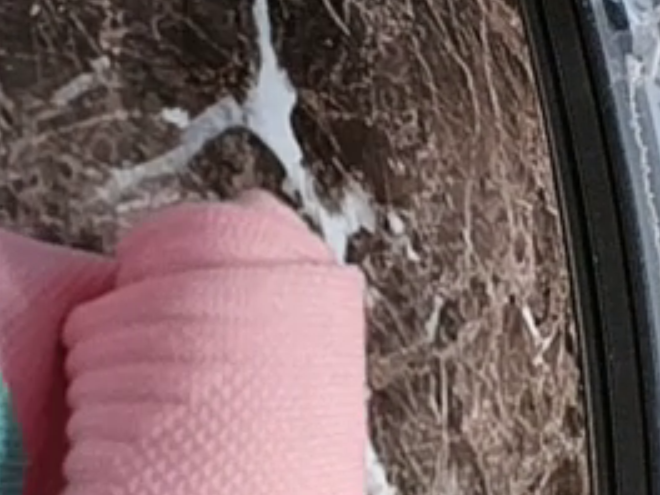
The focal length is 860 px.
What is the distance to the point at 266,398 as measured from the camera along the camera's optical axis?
9.4 centimetres

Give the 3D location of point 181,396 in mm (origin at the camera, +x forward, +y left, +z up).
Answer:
(90, 16, -16)

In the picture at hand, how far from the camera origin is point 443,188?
197mm

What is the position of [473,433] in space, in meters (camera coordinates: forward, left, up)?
(0.187, -0.033, -0.041)

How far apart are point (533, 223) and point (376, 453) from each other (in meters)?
0.091

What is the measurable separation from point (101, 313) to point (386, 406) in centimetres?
8.2

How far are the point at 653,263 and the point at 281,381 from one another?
0.728ft

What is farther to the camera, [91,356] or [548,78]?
[548,78]

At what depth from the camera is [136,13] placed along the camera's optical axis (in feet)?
0.456

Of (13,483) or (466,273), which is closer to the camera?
(13,483)

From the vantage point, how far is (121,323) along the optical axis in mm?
95

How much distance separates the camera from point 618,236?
0.273 metres

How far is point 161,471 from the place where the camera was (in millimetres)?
87

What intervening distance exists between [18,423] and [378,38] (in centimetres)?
12.8

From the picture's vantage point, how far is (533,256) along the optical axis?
0.732 feet

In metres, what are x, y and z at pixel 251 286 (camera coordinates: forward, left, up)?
(0.096, 0.009, -0.004)

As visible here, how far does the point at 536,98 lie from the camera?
9.69 inches

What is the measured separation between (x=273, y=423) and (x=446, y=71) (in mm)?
137

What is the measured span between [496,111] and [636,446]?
112 millimetres

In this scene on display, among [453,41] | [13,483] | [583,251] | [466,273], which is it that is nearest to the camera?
[13,483]

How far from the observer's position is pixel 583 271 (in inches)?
9.59

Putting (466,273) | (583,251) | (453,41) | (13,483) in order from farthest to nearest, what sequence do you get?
(583,251), (453,41), (466,273), (13,483)

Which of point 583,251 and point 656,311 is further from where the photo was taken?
point 656,311
